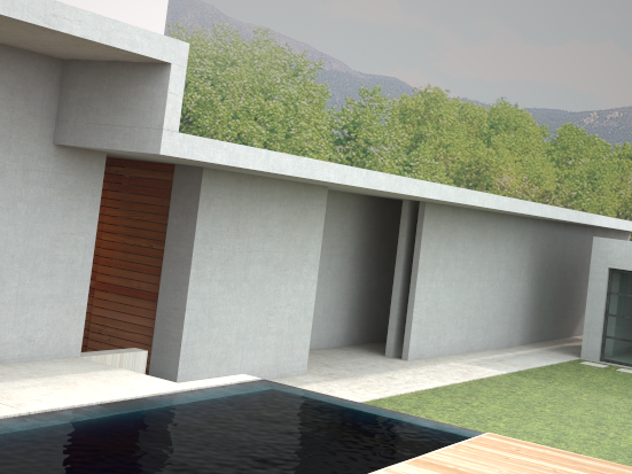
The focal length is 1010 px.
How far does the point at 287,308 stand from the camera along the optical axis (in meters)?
15.3

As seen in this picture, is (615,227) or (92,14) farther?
(615,227)

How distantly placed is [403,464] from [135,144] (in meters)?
4.37

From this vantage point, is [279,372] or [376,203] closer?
[279,372]

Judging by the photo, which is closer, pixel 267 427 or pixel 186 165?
pixel 267 427

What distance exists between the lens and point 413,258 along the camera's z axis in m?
19.3

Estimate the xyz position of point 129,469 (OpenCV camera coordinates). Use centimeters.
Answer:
(-135, 167, 739)

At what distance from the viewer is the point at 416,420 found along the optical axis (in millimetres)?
10588

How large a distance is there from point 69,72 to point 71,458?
185 inches

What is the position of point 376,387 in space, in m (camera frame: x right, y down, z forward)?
(0.92, 2.28, 15.83)

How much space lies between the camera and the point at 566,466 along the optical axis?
8282 mm

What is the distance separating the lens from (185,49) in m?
10.1

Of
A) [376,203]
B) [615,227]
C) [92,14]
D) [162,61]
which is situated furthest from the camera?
[615,227]

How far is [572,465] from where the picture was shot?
27.4ft

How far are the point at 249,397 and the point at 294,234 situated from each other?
16.3 ft

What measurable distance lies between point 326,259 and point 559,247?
31.2 ft

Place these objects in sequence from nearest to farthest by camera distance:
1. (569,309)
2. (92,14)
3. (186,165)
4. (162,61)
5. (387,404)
(92,14) → (162,61) → (186,165) → (387,404) → (569,309)

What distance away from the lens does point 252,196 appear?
14.2 m

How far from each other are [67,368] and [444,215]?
1072 centimetres

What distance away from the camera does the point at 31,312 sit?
35.5 feet

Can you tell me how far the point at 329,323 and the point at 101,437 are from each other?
11579 mm

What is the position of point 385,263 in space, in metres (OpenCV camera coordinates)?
(1.45, 0.54, 21.38)

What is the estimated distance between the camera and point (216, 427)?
29.8 ft
